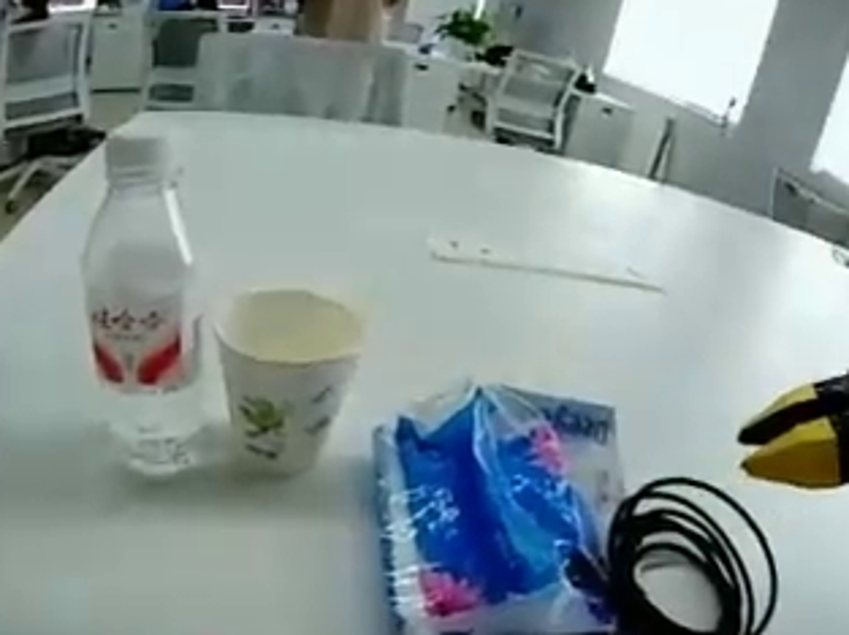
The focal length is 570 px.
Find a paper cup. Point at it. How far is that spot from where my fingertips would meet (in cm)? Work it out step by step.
Where the fingertips would meet: at (410, 625), depth ≈ 12.4 cm
Paper cup: at (291, 343), depth ≈ 29.8 cm
Forward = object depth − fingertip depth = 29.8 − 12.4 = 17.4 cm
Right of the fingertips ≈ -6.6 cm
Down from the fingertips ≈ -8.3 cm
Total distance = √(forward² + right² + down²) = √(17.4² + (-6.6)² + (-8.3)²) = 20.4 cm
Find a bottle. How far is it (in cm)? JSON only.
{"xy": [142, 299], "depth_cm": 21.5}
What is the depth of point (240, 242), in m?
0.509
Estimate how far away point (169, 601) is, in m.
0.229
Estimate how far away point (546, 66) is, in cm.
299.5
